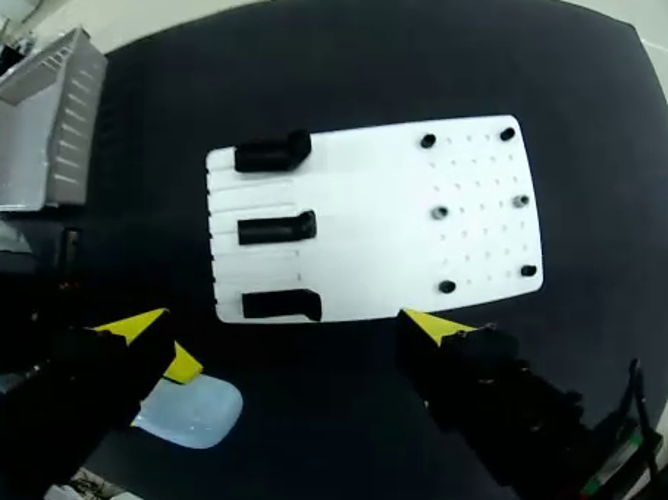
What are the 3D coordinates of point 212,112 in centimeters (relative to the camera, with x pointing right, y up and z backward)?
(-11.9, 13.6, -26.9)

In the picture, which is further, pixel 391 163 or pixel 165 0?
pixel 165 0

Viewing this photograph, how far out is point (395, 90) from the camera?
254 millimetres

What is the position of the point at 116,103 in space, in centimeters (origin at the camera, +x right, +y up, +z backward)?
(-26.5, 17.5, -28.1)

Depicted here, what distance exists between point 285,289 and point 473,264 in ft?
0.526

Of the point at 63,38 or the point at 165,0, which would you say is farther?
the point at 165,0

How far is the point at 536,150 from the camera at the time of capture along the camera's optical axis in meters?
0.243

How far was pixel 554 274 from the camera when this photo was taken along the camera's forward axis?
243 mm

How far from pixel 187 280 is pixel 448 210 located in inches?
9.48

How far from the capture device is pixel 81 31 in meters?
0.209

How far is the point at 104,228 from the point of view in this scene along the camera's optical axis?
28.1cm

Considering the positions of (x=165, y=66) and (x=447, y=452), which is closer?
(x=447, y=452)

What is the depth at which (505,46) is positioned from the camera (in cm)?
24.3

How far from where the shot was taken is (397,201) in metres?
0.251

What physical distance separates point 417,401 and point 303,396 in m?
0.104

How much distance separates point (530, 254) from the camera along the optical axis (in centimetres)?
24.2

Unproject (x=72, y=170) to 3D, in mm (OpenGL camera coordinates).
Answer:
(-302, 82, -258)

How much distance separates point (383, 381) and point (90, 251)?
0.347 metres

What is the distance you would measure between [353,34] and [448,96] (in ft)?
0.374

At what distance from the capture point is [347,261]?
25.4 cm

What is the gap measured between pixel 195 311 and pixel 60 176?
22.1 cm
